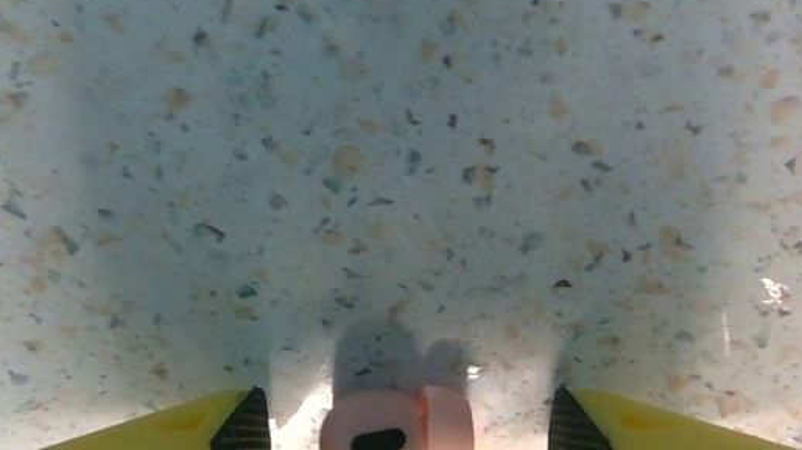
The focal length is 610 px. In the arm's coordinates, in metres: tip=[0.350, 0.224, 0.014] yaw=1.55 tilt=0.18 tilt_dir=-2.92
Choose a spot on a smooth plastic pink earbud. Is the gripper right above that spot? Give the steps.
Smooth plastic pink earbud: pixel (385, 436)
Going straight down, the gripper lands at: (408, 421)
Gap right in the picture ≈ -0.003 m
Gap up in the picture ≈ 0.003 m
Picture right, in the arm's axes = (cos(yaw), sin(yaw)) = (cos(1.55), sin(1.55)) = (0.021, 1.000)
Picture up, in the arm's axes = (-sin(yaw), cos(yaw)) = (-1.000, 0.021)
Move = gap right × picture right + gap up × picture up = -0.003 × (0.021, 1.000) + 0.003 × (-1.000, 0.021) = (-0.003, -0.003) m
New position = tip + move = (0.350, 0.224) + (-0.003, -0.003) = (0.347, 0.221) m
Distance to move = √((-0.003)² + (-0.003)²) = 0.004 m
Lined up (within 0.02 m)? 0.004 < 0.02, so yes
